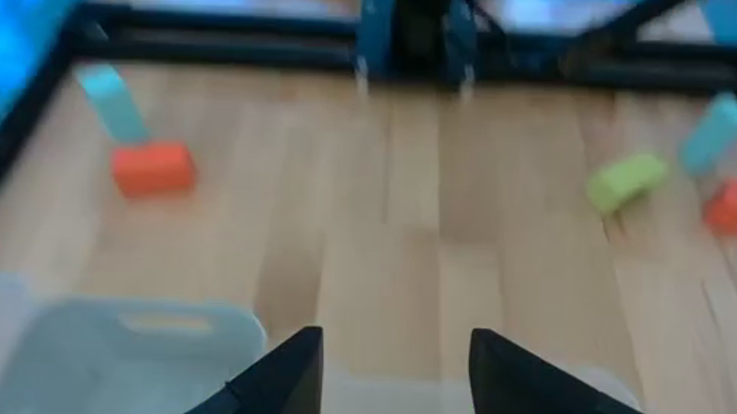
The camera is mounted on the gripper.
> After turning this image 90 degrees to the right, is the red block @ (736, 204) in the bottom or top half?
Bottom
> Turn this picture through a full turn: is the red block @ (736, 204) then on the left or right of it?
Right
